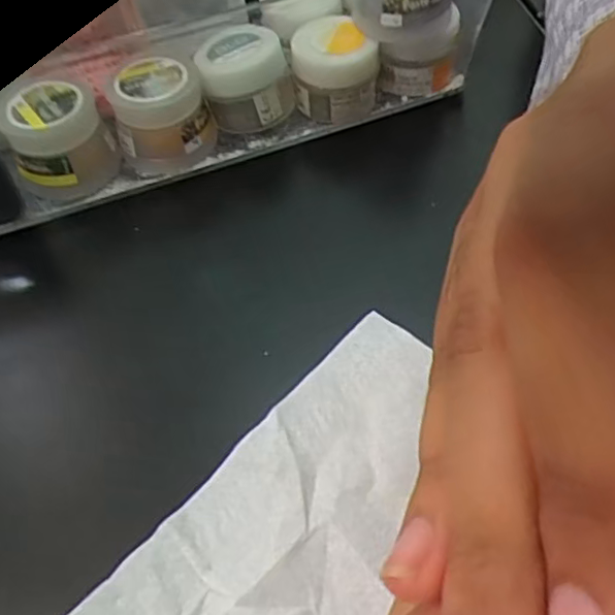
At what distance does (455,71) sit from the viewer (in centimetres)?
24.6

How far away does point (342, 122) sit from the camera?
23.9cm

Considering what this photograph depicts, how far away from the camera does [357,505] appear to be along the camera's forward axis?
16.2cm

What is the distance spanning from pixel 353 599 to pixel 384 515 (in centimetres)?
2.1

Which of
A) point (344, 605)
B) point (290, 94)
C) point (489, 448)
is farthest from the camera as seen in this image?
point (290, 94)

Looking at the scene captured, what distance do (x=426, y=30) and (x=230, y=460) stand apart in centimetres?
16.0

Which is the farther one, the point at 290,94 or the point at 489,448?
the point at 290,94

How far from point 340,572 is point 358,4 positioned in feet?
0.609

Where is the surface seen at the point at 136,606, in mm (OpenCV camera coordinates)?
(-41, 71, 151)

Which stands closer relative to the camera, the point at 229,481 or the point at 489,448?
the point at 489,448

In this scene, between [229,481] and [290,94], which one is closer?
[229,481]

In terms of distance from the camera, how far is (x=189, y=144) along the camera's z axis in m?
0.222

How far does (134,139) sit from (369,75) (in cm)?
8.6

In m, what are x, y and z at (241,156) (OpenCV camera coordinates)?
(-0.024, -0.055, 0.232)

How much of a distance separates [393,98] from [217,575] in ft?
0.594

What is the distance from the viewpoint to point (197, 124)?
22.2cm

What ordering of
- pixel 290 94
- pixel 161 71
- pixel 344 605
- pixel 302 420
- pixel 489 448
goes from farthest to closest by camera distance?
pixel 290 94
pixel 161 71
pixel 302 420
pixel 344 605
pixel 489 448

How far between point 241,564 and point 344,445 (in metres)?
0.041

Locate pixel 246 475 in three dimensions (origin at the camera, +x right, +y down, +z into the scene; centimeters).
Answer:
(-1.6, 4.4, 16.7)

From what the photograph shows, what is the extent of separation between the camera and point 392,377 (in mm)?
182

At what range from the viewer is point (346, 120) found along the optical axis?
0.238m

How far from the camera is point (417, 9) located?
213 millimetres

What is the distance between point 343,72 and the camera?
0.220m
